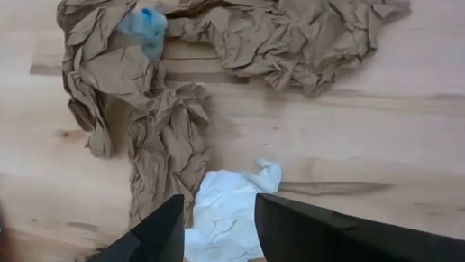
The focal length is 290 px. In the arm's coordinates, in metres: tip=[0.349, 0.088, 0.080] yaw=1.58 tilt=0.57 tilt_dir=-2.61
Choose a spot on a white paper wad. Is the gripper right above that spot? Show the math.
White paper wad: pixel (223, 219)
Where the gripper would land: (245, 199)
Error right in the image: about -0.013 m
Error up in the image: about -0.012 m
Image right, in the arm's axes = (cos(yaw), sin(yaw)) = (cos(1.58), sin(1.58)) = (-0.009, 1.000)
Image up, in the arm's axes = (-sin(yaw), cos(yaw)) = (-1.000, -0.009)
Move = error right * image right + error up * image up = -0.013 * (-0.009, 1.000) + (-0.012) * (-1.000, -0.009) = (0.012, -0.013) m
New position = tip + move = (0.349, 0.088) + (0.012, -0.013) = (0.361, 0.075) m
Distance to move = sqrt(0.012^2 + (-0.013)^2) = 0.018 m
Lined up (within 0.02 m)? 0.018 < 0.02, so yes
